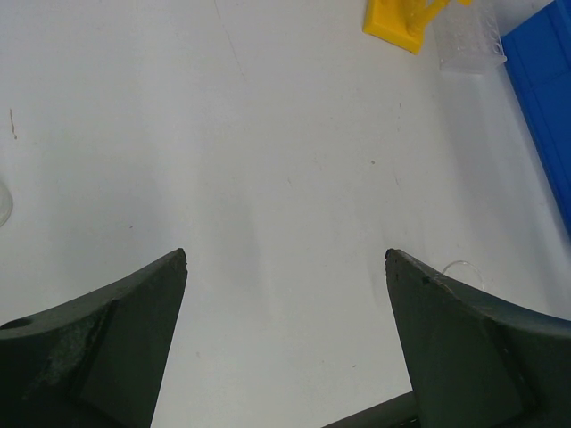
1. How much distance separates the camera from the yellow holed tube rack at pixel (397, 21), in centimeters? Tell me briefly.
About 41.3 cm from the camera.
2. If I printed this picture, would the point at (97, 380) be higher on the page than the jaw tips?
No.
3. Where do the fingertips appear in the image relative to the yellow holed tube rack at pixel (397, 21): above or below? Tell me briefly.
The fingertips appear below the yellow holed tube rack at pixel (397, 21) in the image.
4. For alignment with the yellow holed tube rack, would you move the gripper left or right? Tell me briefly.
Right.
